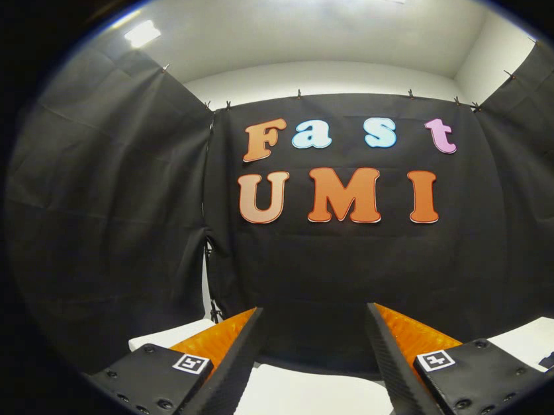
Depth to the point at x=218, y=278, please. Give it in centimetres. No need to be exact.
130

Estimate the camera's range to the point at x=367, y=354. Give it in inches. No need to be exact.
34

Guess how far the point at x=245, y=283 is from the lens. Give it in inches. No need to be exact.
47

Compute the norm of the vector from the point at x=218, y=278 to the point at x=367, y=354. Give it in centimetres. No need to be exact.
105

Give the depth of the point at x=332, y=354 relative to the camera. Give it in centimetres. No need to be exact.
94

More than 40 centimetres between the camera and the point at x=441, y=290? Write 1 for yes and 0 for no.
1

